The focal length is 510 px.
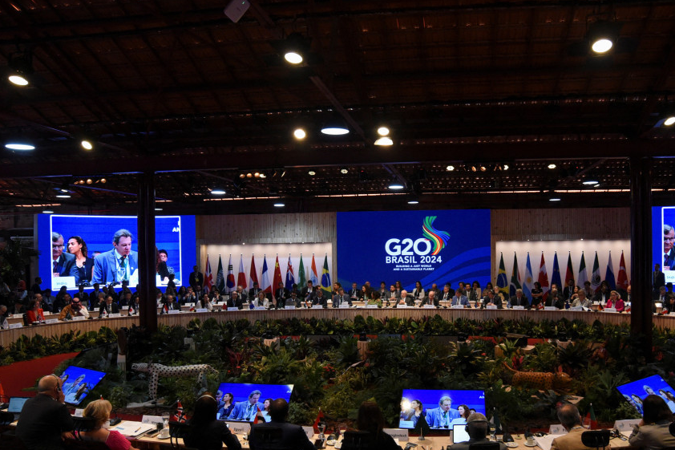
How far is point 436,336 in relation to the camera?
36.1ft

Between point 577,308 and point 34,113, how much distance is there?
46.1ft

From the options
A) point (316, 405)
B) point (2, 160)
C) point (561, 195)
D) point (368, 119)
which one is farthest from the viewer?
point (561, 195)

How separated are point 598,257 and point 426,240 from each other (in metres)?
6.83

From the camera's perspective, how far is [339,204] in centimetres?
2277

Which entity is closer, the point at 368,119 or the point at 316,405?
the point at 316,405

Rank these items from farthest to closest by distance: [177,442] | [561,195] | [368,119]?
[561,195], [368,119], [177,442]

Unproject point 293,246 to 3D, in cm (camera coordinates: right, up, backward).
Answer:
(-176, -94, -2147)

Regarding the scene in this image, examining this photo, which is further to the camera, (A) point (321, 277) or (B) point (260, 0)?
(A) point (321, 277)

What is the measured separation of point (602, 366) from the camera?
26.6 feet

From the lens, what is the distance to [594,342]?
930cm

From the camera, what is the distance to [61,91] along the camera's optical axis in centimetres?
1150

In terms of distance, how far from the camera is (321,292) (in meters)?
15.4

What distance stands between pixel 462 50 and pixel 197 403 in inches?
290

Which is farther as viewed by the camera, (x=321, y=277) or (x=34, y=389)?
(x=321, y=277)

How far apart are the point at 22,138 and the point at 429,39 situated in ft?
23.7

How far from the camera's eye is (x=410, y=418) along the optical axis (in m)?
5.28

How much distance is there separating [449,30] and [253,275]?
597 inches

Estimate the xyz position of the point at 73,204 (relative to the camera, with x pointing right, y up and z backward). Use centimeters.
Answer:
(-1188, 85, -2506)

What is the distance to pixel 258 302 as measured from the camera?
15.3 meters

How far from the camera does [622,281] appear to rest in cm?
1829

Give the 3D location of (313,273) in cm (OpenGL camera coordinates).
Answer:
(-89, -203, -2098)

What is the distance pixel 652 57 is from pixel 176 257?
17629mm
